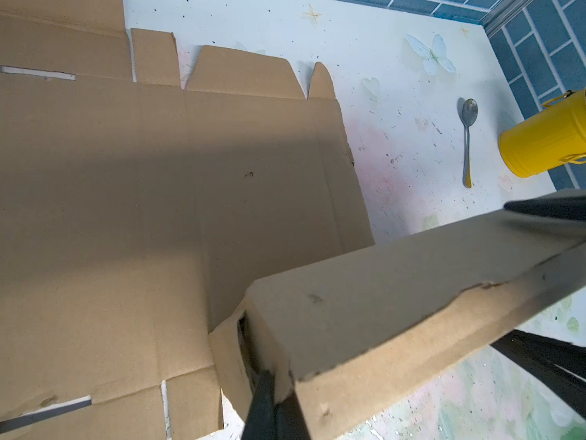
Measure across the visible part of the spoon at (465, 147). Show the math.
True size ≈ 15.3 cm
Edges: (463, 183), (470, 98)
Apparent size = √((470 − 463)² + (183 − 98)²) = 85 px
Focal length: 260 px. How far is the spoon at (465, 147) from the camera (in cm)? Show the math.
Depth = focal length × true size / apparent size = 260 × 15.3 / 85 = 46.8 cm
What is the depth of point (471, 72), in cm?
52.7
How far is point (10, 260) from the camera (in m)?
0.211
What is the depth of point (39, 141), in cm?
23.8
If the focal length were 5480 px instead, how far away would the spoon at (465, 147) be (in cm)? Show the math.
Depth = focal length × true size / apparent size = 5480 × 15.3 / 85 = 986.4 cm
